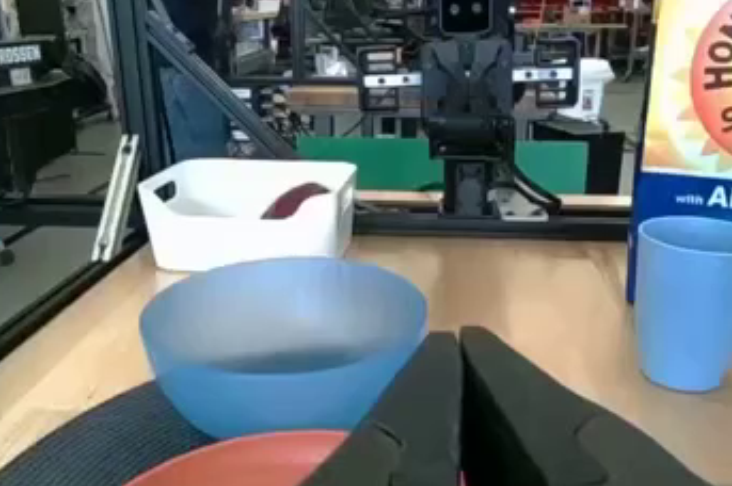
Estimate how far the light blue plastic cup at pixel (703, 254) sits to the left or right of the gripper tips.
A. right 7.1 inches
B. left 7.1 inches
A.
How far forward, along the gripper's axis, is the light blue plastic cup at pixel (703, 254) from the tips of the jaws?
A. 11.2 inches
B. 19.9 inches
A.
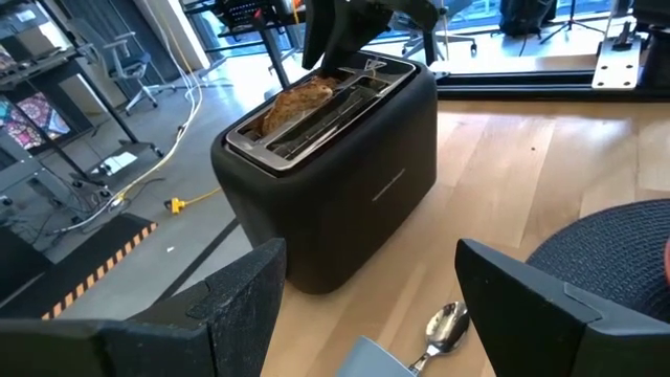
Estimate how far the dark placemat at pixel (603, 254) sits to the left or right of the gripper tips.
A. right 9.7 inches
B. left 9.7 inches
A.
How far forward, along the gripper's axis, is the metal spoon from the tips of the jaws?
A. 1.7 inches
B. 3.1 inches
C. 5.8 inches
D. 0.9 inches
C.
